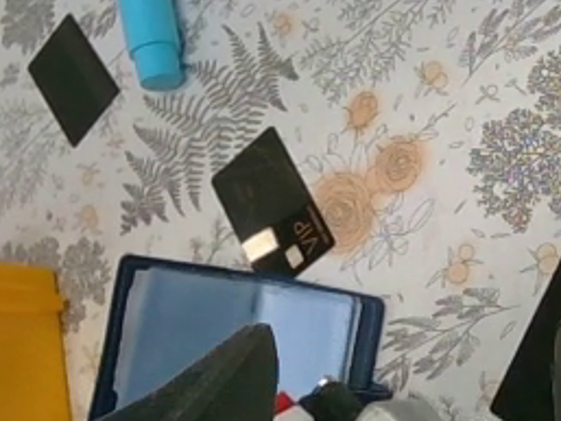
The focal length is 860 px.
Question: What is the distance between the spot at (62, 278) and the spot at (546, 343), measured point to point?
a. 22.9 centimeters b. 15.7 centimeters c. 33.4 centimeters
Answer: c

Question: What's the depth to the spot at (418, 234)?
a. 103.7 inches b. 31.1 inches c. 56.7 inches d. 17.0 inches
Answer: d

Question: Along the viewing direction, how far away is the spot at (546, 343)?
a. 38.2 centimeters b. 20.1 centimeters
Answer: a

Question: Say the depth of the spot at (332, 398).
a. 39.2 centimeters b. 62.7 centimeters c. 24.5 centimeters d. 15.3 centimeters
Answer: c

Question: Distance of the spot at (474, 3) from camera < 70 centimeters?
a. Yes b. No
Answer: a

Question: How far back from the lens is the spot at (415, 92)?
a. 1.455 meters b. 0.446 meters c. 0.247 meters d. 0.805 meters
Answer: b

